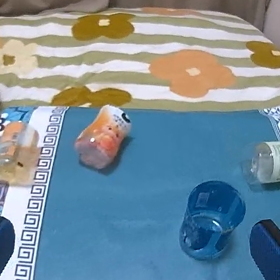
Query: Which is farther away in this picture, the blue tablecloth at (118, 253) or the flowered bedspread at (90, 61)?
Result: The flowered bedspread.
Query: length the orange bottle at (104, 141) please
Result: 98mm.
Query: What gripper opening do I need for the orange bottle at (104, 141)?
Result: 57mm.
Query: please estimate depth for the orange bottle at (104, 141)
Result: 384mm.
Query: Q: distance between the blue tablecloth at (118, 253) and the orange bottle at (104, 141)?
Result: 150mm.
